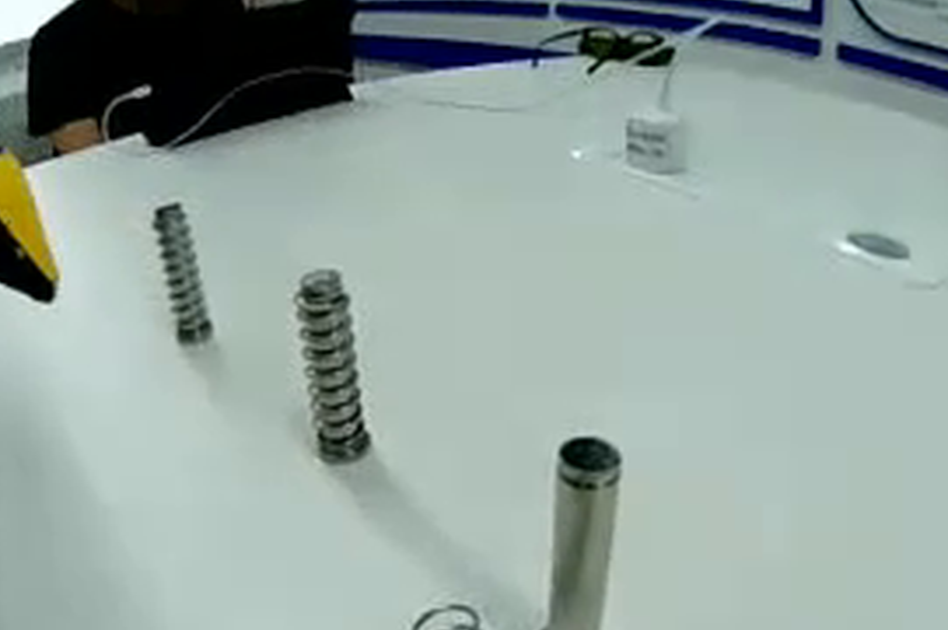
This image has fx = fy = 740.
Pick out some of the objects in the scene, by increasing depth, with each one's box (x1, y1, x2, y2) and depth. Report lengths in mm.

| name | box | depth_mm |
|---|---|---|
| metal spring | [294, 270, 371, 462] | 193 |
| metal spring | [154, 203, 213, 343] | 280 |

